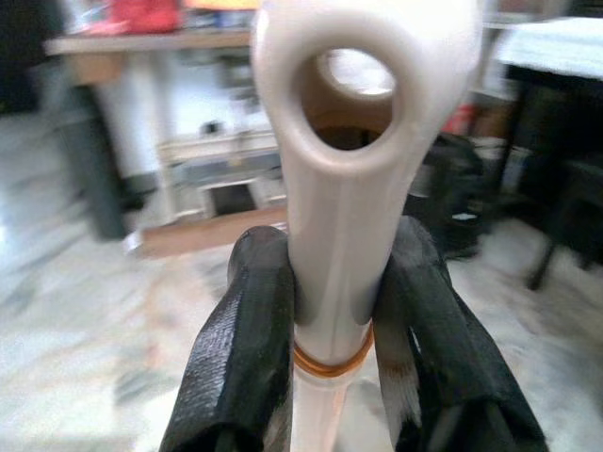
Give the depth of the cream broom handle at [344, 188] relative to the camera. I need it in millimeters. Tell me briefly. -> Estimated at 62 millimetres.
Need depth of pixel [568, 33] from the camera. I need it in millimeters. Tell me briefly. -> Estimated at 969 millimetres.
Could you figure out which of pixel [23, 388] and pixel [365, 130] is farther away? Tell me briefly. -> It's pixel [23, 388].
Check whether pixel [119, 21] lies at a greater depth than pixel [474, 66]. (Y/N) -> Y
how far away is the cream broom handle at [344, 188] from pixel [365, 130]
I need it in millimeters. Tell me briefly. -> I get 12 millimetres.
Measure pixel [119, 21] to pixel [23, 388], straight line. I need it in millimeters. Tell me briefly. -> It's about 1001 millimetres.
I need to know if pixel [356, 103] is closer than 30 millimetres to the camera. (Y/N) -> N
